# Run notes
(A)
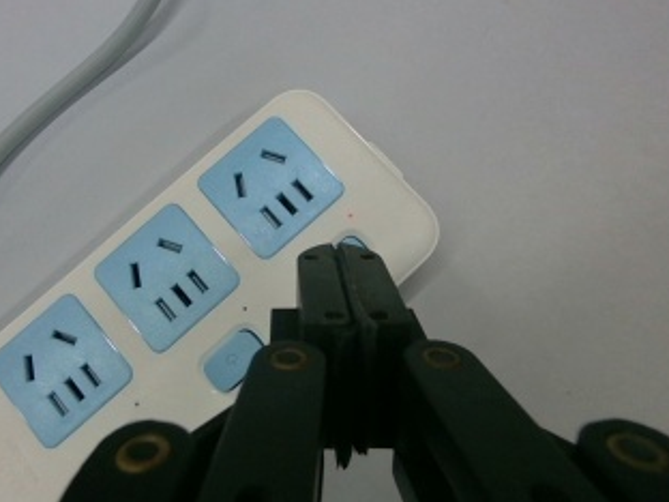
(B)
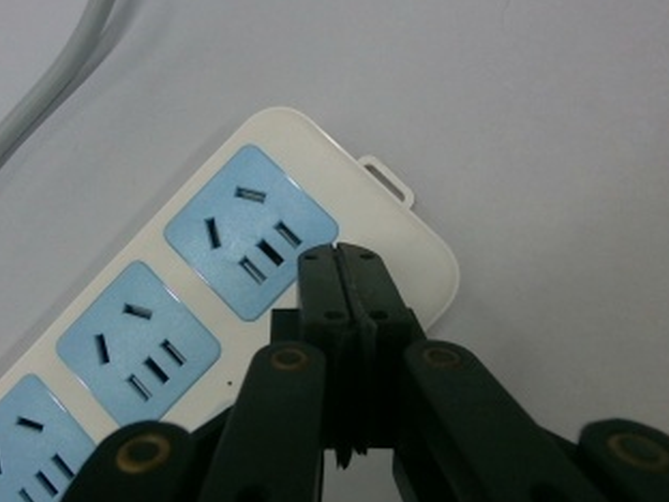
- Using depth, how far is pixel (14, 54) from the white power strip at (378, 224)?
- around 148 mm
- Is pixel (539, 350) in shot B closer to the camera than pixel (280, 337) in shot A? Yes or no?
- no
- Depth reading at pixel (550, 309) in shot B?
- around 144 mm
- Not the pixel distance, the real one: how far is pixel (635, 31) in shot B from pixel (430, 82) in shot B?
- around 64 mm
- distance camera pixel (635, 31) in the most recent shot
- around 151 mm
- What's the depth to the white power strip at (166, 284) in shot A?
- around 138 mm
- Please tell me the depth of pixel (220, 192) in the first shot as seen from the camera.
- around 143 mm
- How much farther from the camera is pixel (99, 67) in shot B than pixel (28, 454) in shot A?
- 28 mm
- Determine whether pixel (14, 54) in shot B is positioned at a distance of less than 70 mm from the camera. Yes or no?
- no
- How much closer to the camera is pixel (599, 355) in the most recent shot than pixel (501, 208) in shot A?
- 35 mm
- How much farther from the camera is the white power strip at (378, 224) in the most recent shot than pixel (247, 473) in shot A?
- 68 mm
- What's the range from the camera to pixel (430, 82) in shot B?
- around 152 mm
